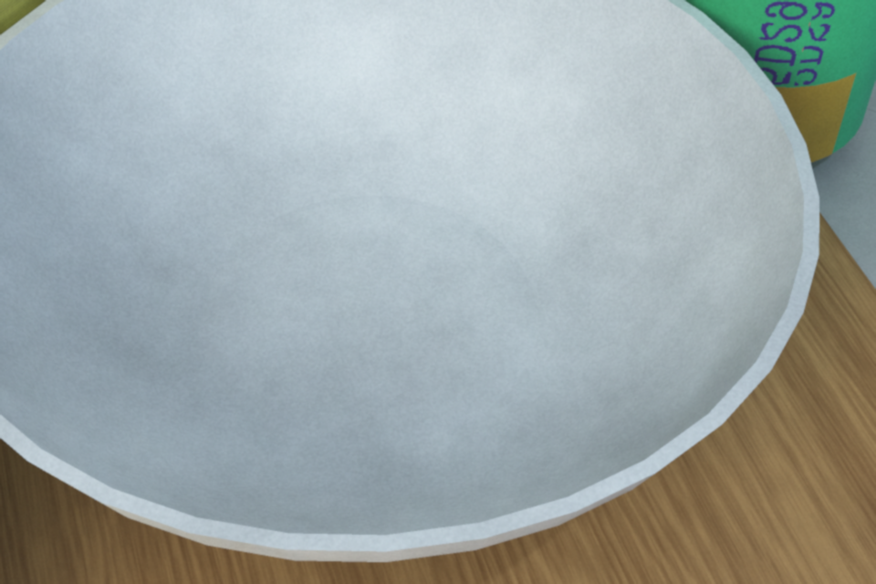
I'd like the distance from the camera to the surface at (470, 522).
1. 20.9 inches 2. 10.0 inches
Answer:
2
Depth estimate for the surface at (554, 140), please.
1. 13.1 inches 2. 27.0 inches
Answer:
1
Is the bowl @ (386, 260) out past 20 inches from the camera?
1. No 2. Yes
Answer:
1
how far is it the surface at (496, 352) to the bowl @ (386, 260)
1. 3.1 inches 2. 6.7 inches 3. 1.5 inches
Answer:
3
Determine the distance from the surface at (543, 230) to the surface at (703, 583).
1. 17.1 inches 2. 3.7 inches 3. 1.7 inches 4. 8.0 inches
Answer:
2
